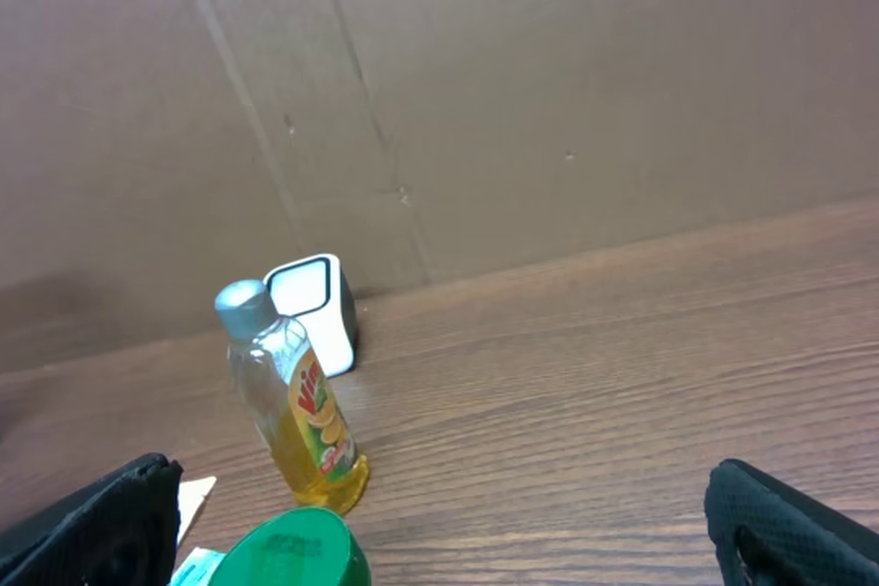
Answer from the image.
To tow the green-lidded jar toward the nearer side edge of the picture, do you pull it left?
yes

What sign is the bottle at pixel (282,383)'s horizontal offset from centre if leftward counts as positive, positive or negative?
positive

